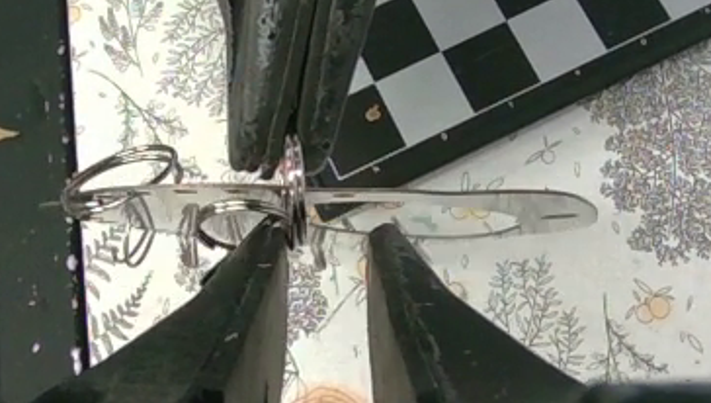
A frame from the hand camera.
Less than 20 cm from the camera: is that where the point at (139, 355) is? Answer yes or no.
Yes.

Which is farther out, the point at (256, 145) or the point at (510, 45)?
The point at (510, 45).

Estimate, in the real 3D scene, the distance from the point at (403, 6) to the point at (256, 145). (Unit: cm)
29.8 cm.

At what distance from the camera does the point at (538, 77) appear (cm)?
40.4 cm.

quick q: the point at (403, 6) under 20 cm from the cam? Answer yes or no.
No.

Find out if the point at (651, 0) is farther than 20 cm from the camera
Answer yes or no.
Yes.

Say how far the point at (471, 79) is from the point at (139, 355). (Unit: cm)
33.3 cm.

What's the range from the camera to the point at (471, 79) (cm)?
40.5 cm.

